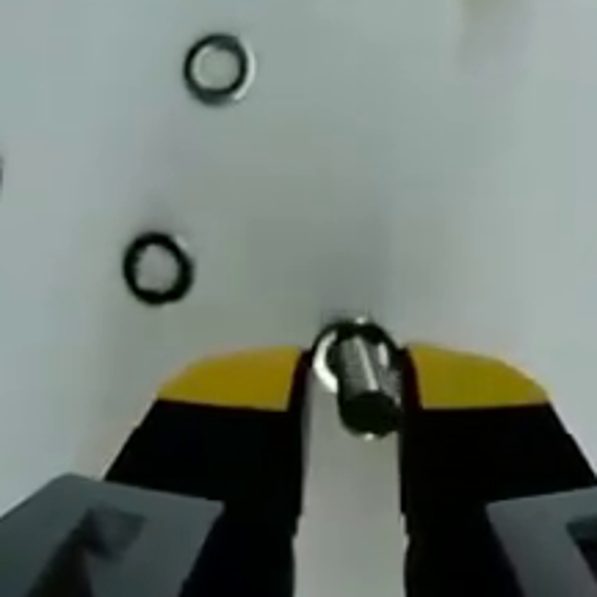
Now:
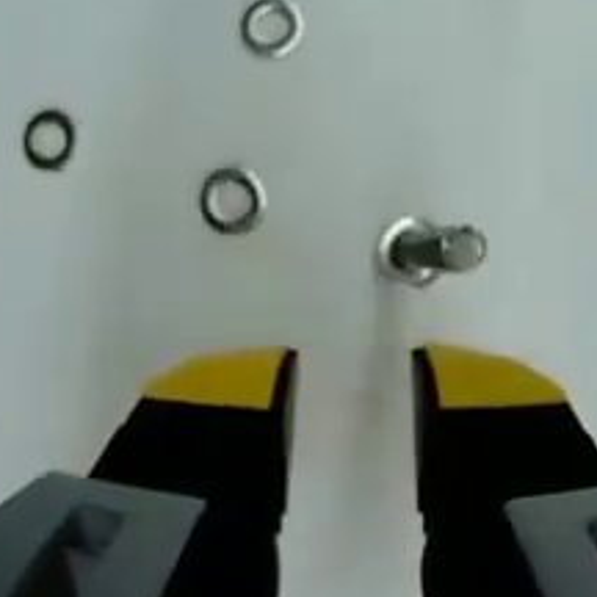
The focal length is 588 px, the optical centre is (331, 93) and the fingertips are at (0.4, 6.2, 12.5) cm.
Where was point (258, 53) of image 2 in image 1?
[202, 99]
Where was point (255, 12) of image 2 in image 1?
[201, 50]
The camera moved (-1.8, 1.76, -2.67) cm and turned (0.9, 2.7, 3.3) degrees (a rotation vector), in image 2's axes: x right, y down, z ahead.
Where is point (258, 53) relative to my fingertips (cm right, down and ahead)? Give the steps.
Match in image 1: (202, 99)
Lens distortion: small
Corrected for the turn = (202, 99) rotated by (-0.9, -2.7, -3.3) degrees = (173, 117)
Shift in x = 173 - 258 = -85 px
Pixels from centre = 173 - 331 = -158 px
Depth = (focal length * move right - pixels from centre * move ahead) / shift = (588 * (-1.8) - (-158) * (-2.67)) / (-85) = (-1058.4 - 421.86) / (-85) = -1480.26 / (-85) = 17.4 cm
Right of the camera = (x - centre x) * depth / focal length = (258 - 331) * 17.4 / 588 = -2.2 cm
Down from the camera = (y - centre y) * depth / focal length = (53 - 93) * 17.4 / 588 = -1.2 cm
Offset = (right, down, depth) - fingertips = (-2.2, -1.2, 17.4) - (0.4, 6.2, 12.5) = (-2.6, -7.4, 4.9) cm
Is that point where the fingertips would close? no
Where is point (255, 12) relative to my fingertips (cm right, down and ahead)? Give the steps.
Match in image 1: (201, 50)
Lens distortion: small
Corrected for the turn = (201, 50) rotated by (-0.9, -2.7, -3.3) degrees = (170, 67)
Shift in x = 170 - 255 = -85 px
Pixels from centre = 170 - 331 = -161 px
Depth = (focal length * move right - pixels from centre * move ahead) / shift = (588 * (-1.8) - (-161) * (-2.67)) / (-85) = (-1058.4 - 429.87) / (-85) = -1488.27 / (-85) = 17.5 cm
Right of the camera = (x - centre x) * depth / focal length = (255 - 331) * 17.5 / 588 = -2.3 cm
Down from the camera = (y - centre y) * depth / focal length = (12 - 93) * 17.5 / 588 = -2.4 cm
Offset = (right, down, depth) - fingertips = (-2.3, -2.4, 17.5) - (0.4, 6.2, 12.5) = (-2.7, -8.6, 5.0) cm
Is that point where the fingertips would close? no
